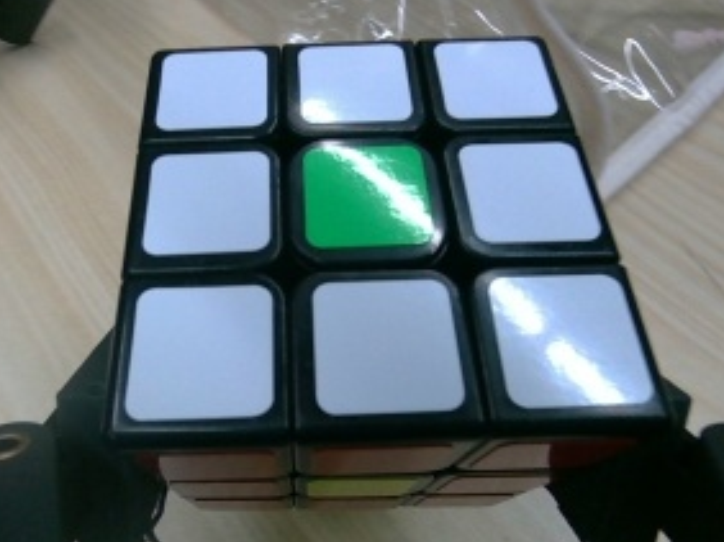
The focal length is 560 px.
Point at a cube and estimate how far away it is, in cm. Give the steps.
Location: (353, 80)
Endpoints: (290, 91), (418, 86)
Size in the image = sqrt((418 - 290)^2 + (91 - 86)^2) = 128 px
True size ≈ 1.5 cm
Distance from the camera = focal length * true size / size in the image = 560 * 1.5 / 128 = 6.6 cm
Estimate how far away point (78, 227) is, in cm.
18.0
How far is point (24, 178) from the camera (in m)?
0.191
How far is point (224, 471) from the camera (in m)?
0.061
